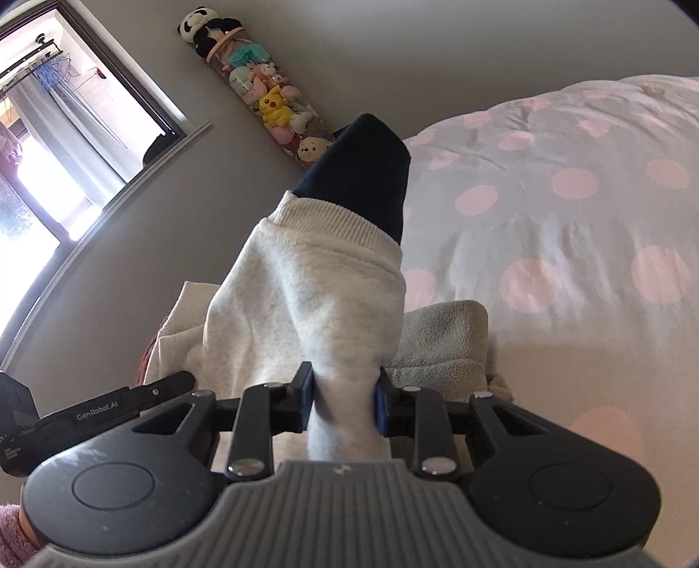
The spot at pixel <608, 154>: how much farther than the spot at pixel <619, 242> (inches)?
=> It's 2.7 inches deeper.
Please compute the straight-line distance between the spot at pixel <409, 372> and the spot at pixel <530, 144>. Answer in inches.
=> Roughly 17.3 inches in a straight line.
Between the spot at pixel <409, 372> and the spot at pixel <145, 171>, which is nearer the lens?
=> The spot at pixel <409, 372>.
